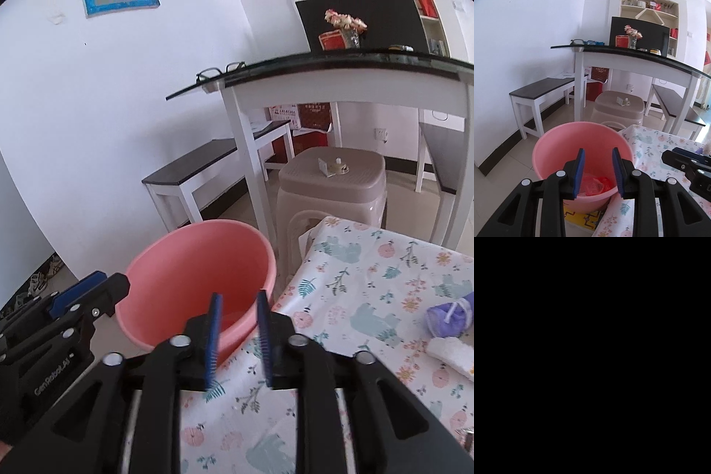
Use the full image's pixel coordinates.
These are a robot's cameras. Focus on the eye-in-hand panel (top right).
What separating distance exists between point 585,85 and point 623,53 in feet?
3.25

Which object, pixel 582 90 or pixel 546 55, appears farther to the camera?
pixel 546 55

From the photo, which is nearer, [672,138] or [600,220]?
[600,220]

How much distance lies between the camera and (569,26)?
1.18 m

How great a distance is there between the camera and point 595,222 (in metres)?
0.27

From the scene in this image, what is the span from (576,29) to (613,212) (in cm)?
190.4

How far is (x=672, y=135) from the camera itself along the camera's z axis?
1.135 feet

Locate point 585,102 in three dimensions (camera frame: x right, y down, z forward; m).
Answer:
(-0.098, -0.235, 1.732)

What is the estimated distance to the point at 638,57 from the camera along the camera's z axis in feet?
1.51

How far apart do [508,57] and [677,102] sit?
4.581ft

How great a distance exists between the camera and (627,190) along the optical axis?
0.208 feet

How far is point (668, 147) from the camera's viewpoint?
12.34 inches

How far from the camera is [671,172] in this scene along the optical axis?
0.765 ft

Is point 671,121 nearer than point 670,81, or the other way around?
point 670,81

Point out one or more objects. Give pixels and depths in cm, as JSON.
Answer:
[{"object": "pink bucket", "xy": [554, 145], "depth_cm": 30.1}]

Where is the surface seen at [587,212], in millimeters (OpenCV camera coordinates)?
(-19, 288, 279)

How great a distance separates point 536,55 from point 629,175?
46.38 inches

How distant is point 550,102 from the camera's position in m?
1.39
